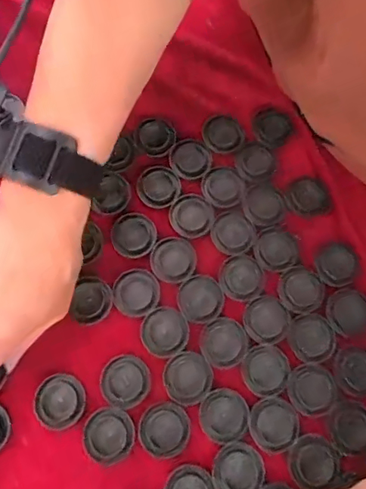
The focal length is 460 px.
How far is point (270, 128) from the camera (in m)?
0.368
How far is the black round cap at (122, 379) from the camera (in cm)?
30.7
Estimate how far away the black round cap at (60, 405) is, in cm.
30.2
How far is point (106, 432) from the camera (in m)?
0.295
